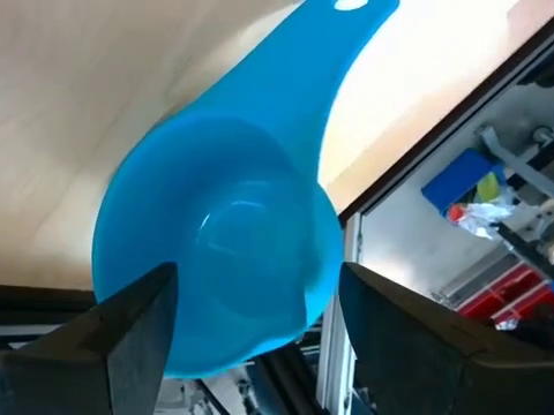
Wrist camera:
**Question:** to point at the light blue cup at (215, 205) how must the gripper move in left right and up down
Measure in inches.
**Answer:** 0.5 left; 0.4 up

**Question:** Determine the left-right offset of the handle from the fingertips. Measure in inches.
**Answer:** 0.3 right

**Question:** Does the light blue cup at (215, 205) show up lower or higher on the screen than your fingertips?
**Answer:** higher

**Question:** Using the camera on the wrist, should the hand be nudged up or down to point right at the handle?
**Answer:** up

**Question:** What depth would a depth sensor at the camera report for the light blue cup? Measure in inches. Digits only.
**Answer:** 5.3

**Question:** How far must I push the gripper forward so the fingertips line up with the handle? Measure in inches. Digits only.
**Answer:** 1.4

